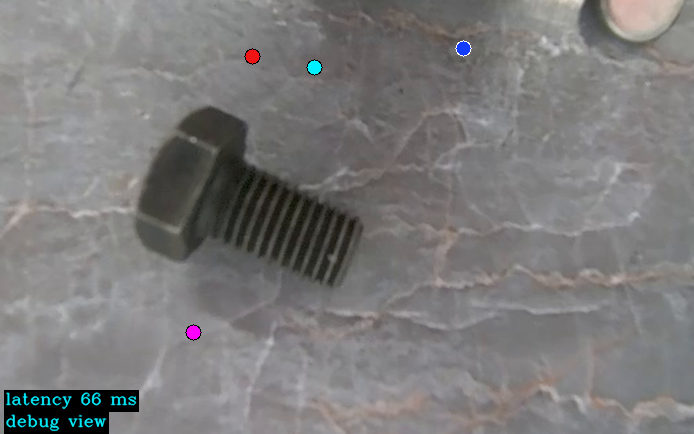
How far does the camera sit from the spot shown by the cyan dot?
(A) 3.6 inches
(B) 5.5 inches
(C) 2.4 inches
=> (A) 3.6 inches
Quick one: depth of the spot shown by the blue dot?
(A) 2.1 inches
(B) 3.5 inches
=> (B) 3.5 inches
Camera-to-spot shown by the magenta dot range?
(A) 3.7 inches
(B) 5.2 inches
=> (A) 3.7 inches
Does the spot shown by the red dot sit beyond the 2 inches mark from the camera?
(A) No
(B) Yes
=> (B) Yes
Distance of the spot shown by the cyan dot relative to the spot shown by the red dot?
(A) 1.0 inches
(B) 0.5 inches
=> (B) 0.5 inches
